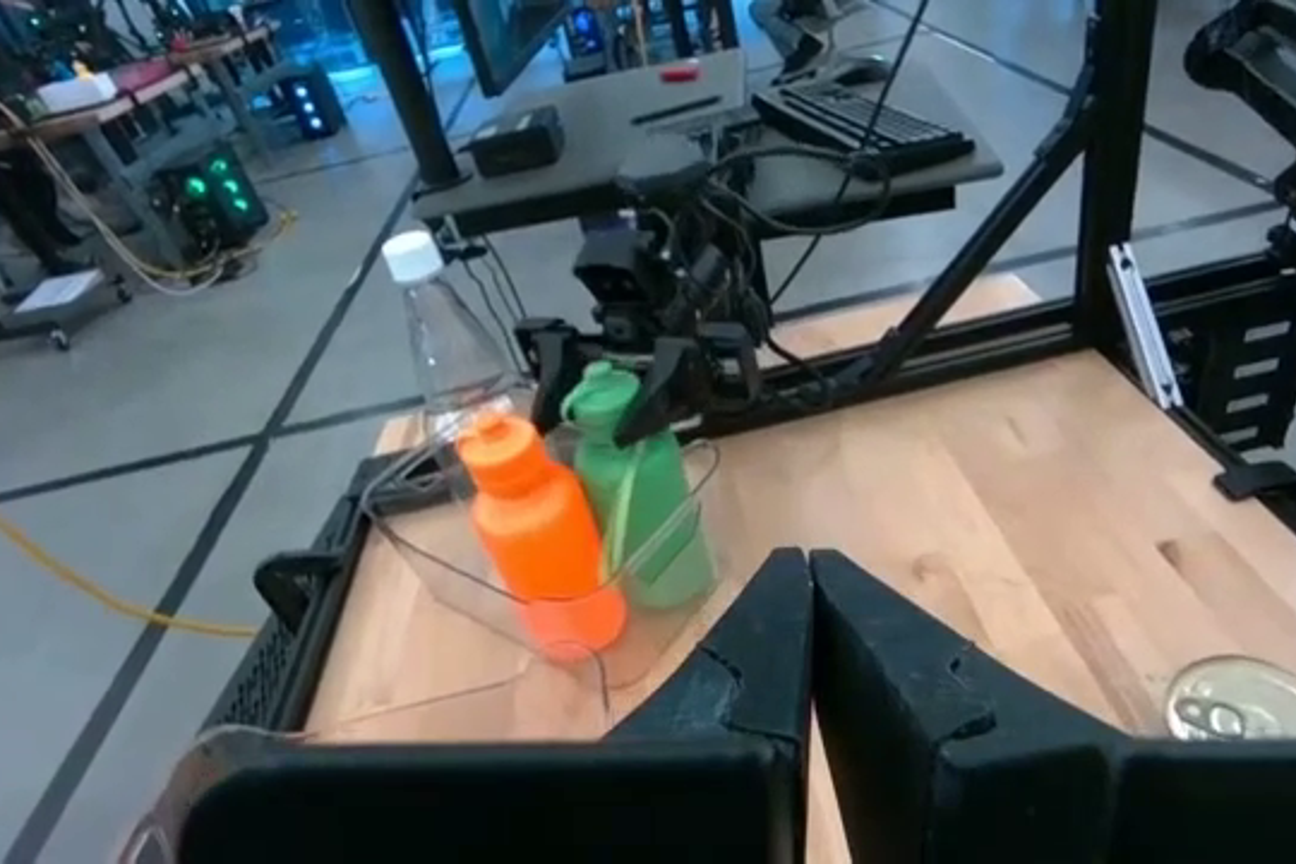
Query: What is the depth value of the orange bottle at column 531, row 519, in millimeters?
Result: 478
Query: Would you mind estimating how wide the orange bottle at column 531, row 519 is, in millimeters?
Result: 66
